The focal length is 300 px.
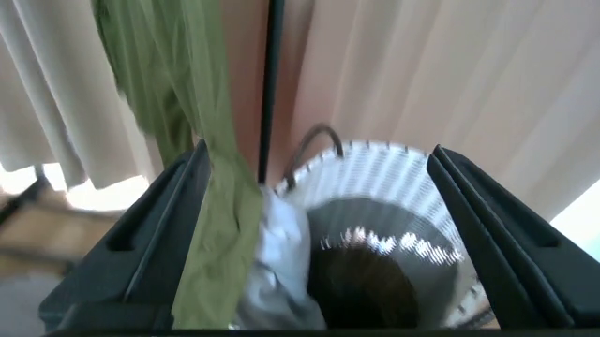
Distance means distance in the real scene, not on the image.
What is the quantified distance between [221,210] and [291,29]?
424 mm

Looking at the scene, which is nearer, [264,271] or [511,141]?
[264,271]

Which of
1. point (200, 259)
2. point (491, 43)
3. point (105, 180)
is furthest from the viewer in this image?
point (105, 180)

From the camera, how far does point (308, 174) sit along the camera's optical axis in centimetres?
51.3

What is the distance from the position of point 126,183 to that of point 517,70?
1090mm

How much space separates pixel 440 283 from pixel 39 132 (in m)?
1.07

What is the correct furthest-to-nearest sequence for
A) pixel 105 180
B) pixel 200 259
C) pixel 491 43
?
pixel 105 180
pixel 491 43
pixel 200 259

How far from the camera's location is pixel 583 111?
2.424 ft

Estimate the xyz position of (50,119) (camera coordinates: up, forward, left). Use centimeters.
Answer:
(13.3, 78.2, 64.9)

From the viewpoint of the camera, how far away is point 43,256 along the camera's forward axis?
760 mm

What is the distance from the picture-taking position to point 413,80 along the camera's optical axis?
0.68 metres

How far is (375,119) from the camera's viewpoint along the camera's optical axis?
0.75m

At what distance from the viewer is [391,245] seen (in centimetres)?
74.4

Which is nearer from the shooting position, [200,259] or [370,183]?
[200,259]

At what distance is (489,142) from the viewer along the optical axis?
0.82 m

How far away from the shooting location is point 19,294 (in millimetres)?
694

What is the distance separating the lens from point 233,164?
1.101 ft

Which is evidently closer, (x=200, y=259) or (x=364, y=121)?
(x=200, y=259)

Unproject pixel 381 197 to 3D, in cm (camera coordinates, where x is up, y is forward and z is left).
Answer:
(-6.3, 69.2, -18.7)

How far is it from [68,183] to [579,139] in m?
1.41

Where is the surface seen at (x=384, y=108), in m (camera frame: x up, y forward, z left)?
(0.150, 0.733, -0.208)

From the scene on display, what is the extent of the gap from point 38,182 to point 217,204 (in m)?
0.87

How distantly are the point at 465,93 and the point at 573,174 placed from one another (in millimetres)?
393
